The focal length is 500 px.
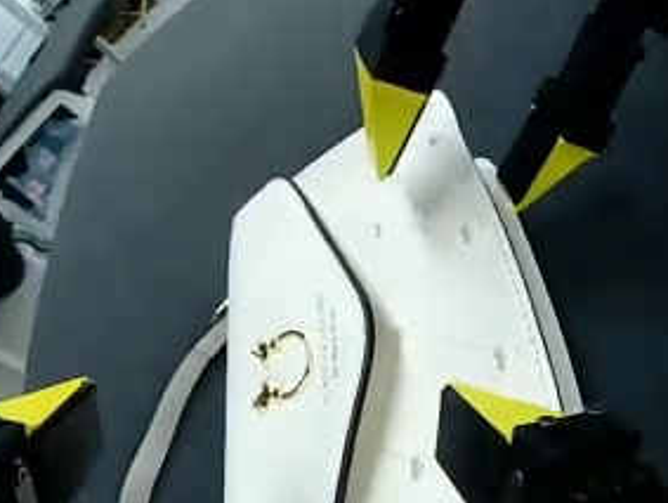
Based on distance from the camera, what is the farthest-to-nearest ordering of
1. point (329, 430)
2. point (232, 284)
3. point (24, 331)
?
point (24, 331) → point (232, 284) → point (329, 430)

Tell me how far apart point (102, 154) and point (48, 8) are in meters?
4.90

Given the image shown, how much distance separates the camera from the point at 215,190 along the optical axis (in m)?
0.38

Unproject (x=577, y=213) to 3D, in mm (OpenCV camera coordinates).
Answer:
(110, -15, 207)

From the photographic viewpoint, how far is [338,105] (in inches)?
13.67

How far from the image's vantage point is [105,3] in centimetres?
160.6

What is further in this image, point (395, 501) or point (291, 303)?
point (291, 303)

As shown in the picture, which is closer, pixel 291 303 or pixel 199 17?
pixel 291 303

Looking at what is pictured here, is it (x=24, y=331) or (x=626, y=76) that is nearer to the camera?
(x=626, y=76)

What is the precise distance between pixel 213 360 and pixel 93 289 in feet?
0.67

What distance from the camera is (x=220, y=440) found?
25.7cm

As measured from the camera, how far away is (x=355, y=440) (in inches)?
5.93

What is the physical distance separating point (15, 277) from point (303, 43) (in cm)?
100.7

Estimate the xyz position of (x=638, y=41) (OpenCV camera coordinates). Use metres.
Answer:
(0.108, -0.069, 0.138)

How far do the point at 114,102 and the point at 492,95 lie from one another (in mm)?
601

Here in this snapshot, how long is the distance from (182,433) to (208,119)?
298 mm

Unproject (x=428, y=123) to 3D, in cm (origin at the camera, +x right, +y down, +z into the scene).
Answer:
(4.1, -5.3, 20.3)

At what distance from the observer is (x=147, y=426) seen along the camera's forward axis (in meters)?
0.29

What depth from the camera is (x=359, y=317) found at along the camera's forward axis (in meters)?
0.17

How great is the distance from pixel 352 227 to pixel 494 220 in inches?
2.38

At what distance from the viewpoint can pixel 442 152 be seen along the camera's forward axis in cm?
19.2

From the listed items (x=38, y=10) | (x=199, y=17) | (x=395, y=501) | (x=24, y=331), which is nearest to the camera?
(x=395, y=501)

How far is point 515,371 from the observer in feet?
0.44
